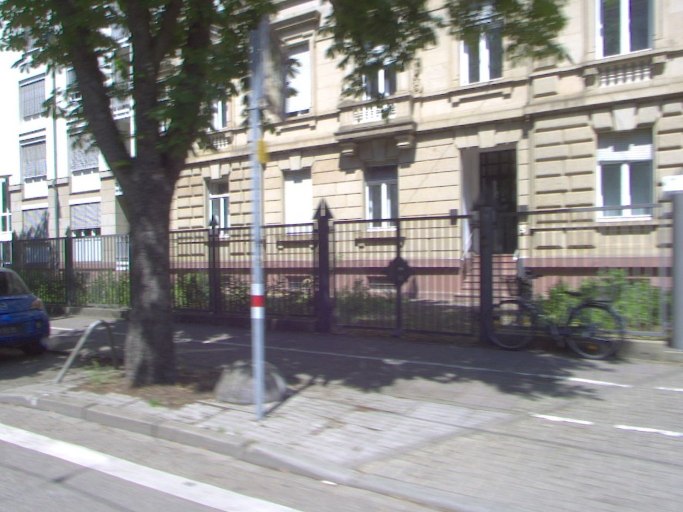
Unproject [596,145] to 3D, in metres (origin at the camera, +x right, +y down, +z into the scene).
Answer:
(5.97, -2.50, 12.82)

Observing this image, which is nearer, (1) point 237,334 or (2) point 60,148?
(1) point 237,334

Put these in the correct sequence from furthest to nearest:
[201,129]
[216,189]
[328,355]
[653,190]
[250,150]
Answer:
[216,189]
[250,150]
[653,190]
[328,355]
[201,129]

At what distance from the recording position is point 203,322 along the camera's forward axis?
1106 centimetres

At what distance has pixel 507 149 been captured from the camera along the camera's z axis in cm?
1582

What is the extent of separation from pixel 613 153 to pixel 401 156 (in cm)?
531

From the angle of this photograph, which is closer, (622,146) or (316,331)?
(316,331)

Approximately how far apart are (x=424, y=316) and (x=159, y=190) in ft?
22.9

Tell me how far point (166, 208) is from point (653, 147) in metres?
11.2

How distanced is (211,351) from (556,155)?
9.50 meters

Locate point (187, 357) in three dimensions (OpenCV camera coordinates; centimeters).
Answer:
(-227, 143, 777)

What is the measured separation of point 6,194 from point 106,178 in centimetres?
1147

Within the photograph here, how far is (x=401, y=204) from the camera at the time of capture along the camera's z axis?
1534 centimetres

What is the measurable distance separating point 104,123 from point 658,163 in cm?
1155

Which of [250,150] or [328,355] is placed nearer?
[328,355]

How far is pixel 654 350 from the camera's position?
23.4 ft

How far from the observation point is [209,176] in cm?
1876

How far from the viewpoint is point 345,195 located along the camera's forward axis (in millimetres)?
16281

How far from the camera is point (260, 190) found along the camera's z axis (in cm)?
1772

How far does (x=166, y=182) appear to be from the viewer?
239 inches

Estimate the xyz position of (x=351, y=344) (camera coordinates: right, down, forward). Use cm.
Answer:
(16, 136, 858)

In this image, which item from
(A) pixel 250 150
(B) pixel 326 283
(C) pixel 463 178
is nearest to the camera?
(B) pixel 326 283

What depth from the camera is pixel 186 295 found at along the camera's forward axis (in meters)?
11.9
